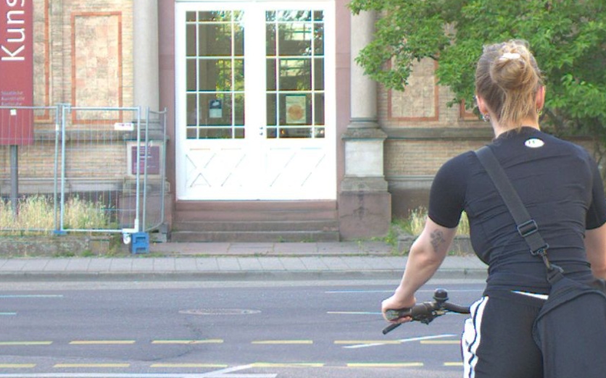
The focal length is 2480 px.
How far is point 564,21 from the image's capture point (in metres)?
35.6

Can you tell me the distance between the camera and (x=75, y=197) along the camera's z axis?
1597 inches

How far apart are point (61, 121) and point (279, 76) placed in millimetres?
3680

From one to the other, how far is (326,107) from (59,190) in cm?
463

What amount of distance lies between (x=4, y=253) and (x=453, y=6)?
7.67 m

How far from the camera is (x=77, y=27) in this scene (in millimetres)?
40728

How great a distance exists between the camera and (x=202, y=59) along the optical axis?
41157 mm

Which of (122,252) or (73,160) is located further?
(73,160)

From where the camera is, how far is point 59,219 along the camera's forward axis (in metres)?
36.9

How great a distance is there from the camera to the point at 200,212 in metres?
40.6

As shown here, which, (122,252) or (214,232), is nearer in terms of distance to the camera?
(122,252)

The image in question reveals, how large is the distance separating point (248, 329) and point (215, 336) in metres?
0.85

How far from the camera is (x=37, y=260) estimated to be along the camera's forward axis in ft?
117

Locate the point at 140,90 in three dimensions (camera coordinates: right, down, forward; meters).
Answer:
(-2.68, -1.61, 40.83)

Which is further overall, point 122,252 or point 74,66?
point 74,66

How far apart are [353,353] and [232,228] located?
829 inches

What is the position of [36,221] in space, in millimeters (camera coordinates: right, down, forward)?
(-3954, 487, 36841)

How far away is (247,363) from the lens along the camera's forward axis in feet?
60.3

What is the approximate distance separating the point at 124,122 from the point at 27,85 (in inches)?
144

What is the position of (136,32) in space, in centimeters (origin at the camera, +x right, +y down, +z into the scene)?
(-274, -257, 4085)

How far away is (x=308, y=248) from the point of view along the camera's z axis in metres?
37.8
